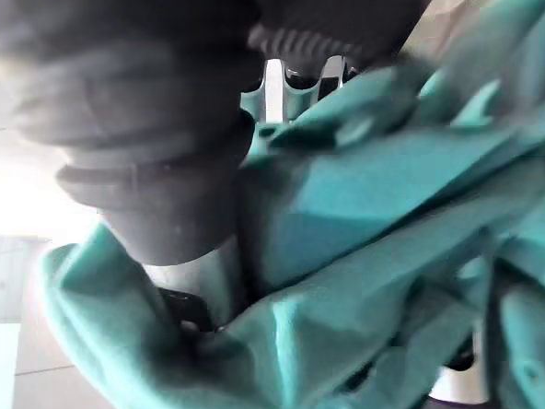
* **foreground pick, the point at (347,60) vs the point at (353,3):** The point at (353,3).
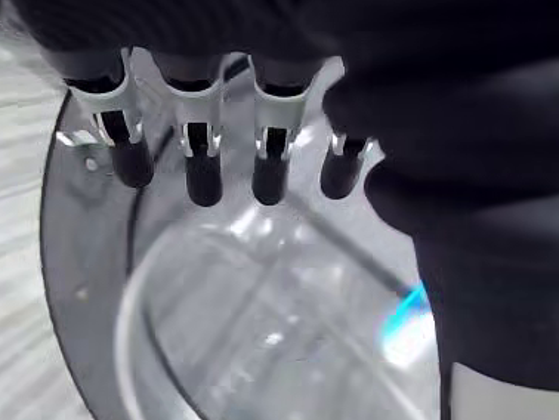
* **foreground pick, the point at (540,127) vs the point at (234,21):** The point at (540,127).
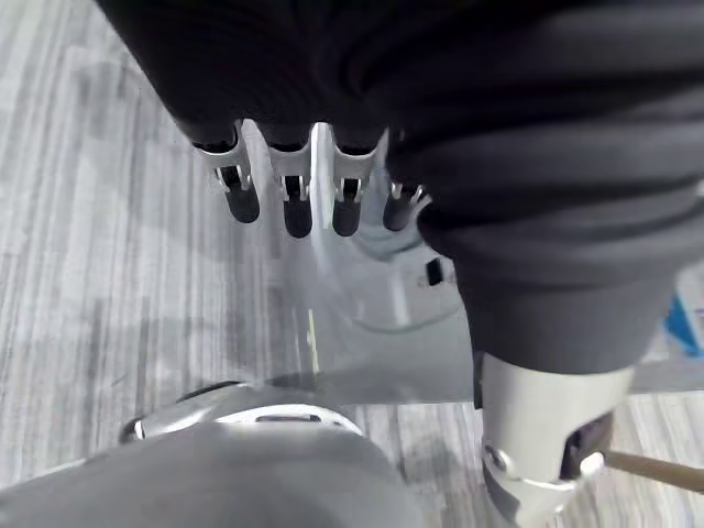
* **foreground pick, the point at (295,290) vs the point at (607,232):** The point at (607,232).
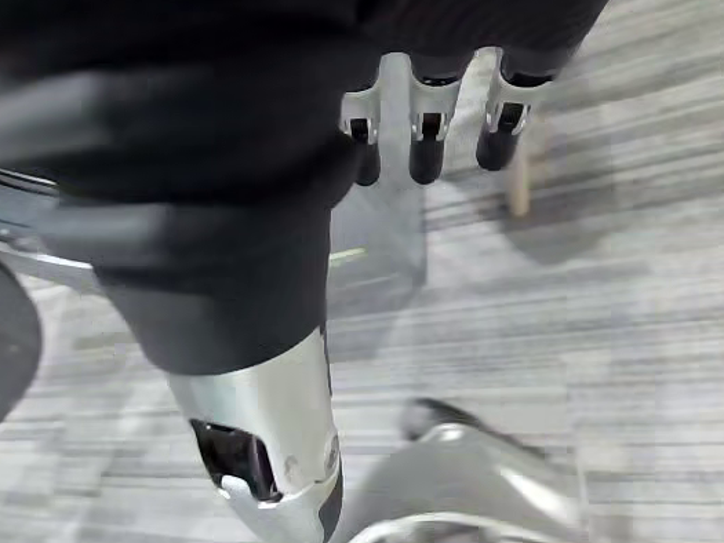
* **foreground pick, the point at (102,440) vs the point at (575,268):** The point at (575,268).
